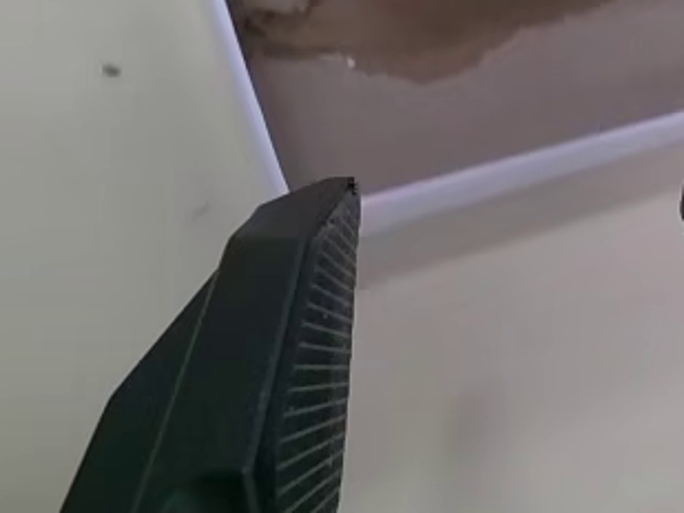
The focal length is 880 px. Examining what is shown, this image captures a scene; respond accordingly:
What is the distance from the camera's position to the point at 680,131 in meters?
0.17

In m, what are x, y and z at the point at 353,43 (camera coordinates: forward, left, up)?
(0.174, -0.002, 0.043)

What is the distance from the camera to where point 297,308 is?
0.07m

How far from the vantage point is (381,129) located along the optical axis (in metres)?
0.17

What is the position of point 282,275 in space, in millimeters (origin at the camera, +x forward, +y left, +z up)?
(75, 5, -1)

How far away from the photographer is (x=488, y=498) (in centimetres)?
14.2

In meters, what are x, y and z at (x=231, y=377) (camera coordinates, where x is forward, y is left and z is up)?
(0.068, 0.008, -0.009)

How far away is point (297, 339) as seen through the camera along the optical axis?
0.07m

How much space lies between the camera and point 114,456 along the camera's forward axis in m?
0.07

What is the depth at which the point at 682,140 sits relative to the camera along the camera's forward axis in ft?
0.56

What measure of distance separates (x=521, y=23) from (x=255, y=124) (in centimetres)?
6.2

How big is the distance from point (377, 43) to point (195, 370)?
0.390 ft

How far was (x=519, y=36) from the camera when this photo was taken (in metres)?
0.18

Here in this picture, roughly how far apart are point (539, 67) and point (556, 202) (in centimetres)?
3.2

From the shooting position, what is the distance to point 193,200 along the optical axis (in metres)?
0.17

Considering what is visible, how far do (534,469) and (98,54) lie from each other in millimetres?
112
